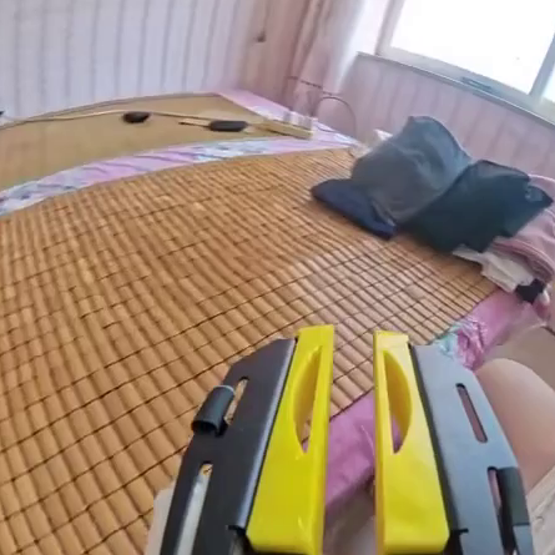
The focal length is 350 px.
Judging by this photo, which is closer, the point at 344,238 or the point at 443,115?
the point at 344,238

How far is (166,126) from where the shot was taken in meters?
1.341

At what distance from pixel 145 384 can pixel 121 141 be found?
103.3cm

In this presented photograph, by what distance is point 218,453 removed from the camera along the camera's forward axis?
0.247ft

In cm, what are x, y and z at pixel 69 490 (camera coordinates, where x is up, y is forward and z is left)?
(-22.2, 32.0, 24.9)

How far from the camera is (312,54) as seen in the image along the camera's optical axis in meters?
1.978

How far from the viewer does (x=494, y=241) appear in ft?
2.330

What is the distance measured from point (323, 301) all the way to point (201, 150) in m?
0.785

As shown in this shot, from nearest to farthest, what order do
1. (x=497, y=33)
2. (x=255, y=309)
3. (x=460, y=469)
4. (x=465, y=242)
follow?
(x=460, y=469) < (x=255, y=309) < (x=465, y=242) < (x=497, y=33)

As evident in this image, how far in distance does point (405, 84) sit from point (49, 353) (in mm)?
1973

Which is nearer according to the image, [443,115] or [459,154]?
[459,154]

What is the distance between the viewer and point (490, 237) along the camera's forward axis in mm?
709

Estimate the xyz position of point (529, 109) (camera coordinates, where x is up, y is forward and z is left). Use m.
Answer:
(0.893, 1.342, -1.174)

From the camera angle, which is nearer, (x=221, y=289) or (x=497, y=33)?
(x=221, y=289)

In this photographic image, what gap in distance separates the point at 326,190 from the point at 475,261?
0.427 m

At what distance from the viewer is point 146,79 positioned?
1757 mm

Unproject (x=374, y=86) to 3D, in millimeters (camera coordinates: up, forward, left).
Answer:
(1128, 1855, -509)

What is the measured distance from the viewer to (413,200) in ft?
2.704

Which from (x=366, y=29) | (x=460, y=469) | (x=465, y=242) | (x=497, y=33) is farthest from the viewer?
(x=366, y=29)

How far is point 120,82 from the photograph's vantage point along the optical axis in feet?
5.520

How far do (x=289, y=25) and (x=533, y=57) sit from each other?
144.2cm

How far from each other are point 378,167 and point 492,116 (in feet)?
3.404

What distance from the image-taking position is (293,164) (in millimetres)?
1139
